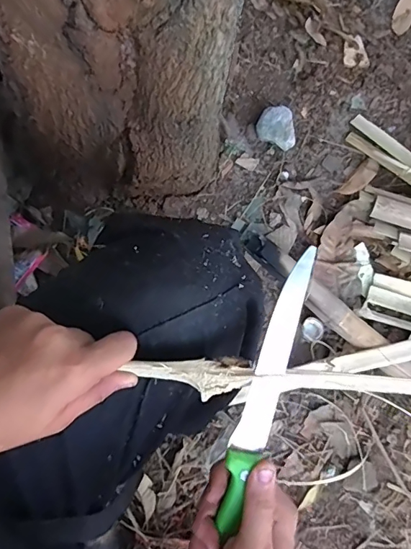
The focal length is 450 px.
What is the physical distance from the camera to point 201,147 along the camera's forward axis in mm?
657

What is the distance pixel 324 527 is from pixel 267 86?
784 millimetres

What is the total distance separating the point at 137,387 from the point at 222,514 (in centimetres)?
10.0

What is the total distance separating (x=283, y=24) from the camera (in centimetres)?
89.9

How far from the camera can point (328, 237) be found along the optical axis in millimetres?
801

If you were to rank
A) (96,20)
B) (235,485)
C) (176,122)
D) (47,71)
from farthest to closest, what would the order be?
1. (176,122)
2. (47,71)
3. (96,20)
4. (235,485)

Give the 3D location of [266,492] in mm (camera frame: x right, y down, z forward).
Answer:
(39, 138, 295)

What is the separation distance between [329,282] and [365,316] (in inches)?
3.35

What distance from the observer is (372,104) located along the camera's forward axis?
86.4cm

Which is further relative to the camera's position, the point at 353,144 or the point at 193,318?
the point at 353,144

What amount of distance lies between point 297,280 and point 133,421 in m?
0.164

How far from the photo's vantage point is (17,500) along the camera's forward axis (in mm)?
366

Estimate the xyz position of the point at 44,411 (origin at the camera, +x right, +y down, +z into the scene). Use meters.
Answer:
(-0.093, 0.079, 0.273)

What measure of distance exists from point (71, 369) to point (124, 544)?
0.577 meters

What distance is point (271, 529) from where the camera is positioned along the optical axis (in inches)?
11.49

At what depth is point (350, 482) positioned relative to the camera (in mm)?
721

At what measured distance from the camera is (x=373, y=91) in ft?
2.846

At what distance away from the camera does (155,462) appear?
0.743m

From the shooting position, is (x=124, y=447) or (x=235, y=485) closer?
(x=235, y=485)

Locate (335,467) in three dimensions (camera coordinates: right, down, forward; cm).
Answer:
(21.0, 30.9, 73.9)

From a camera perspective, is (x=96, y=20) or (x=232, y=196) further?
(x=232, y=196)

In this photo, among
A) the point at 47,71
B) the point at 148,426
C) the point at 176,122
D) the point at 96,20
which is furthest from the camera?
the point at 176,122

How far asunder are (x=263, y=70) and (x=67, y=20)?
0.564 meters
